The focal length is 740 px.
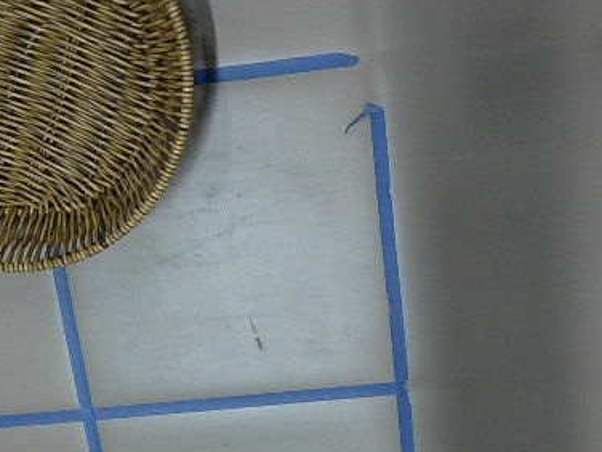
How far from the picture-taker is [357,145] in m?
0.499

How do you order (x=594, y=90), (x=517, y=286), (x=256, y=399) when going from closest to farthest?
(x=594, y=90)
(x=517, y=286)
(x=256, y=399)

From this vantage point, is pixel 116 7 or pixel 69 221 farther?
pixel 69 221

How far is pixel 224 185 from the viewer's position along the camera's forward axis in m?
0.512

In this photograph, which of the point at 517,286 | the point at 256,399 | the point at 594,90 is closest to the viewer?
the point at 594,90

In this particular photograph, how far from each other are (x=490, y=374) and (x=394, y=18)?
0.844 feet

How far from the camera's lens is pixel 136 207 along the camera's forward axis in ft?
1.601

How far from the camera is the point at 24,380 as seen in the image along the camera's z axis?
1.823ft

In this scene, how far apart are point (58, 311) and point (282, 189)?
18.7 centimetres

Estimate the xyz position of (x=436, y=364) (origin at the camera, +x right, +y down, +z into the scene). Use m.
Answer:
(0.097, 0.100, 0.529)

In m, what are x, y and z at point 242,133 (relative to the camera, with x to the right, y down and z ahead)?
(-0.039, -0.062, 0.503)

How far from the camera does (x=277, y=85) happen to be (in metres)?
0.494

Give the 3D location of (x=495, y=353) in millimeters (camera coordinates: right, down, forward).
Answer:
(139, 91, 524)

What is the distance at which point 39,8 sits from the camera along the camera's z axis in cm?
48.8

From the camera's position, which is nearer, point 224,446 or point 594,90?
point 594,90

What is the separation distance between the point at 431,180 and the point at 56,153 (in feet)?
0.837

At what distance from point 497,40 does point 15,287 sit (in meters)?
0.376

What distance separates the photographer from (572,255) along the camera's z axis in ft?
1.654

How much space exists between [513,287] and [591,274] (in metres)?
0.054

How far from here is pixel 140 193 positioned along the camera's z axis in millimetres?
493

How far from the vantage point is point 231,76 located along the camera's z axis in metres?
0.495

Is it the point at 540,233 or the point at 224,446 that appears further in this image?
the point at 224,446

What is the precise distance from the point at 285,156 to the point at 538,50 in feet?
0.588
